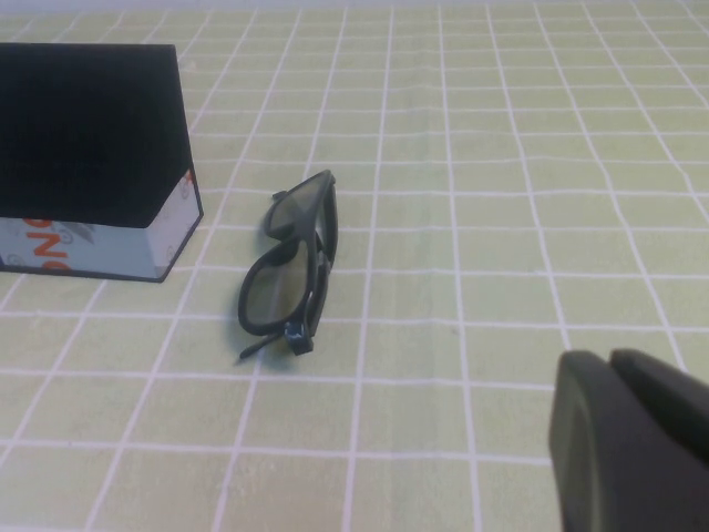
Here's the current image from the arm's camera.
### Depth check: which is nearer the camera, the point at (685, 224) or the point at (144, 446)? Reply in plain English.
Pretty sure it's the point at (144, 446).

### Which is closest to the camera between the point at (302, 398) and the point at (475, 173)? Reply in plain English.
The point at (302, 398), it seems.

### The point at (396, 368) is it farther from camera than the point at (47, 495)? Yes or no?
Yes

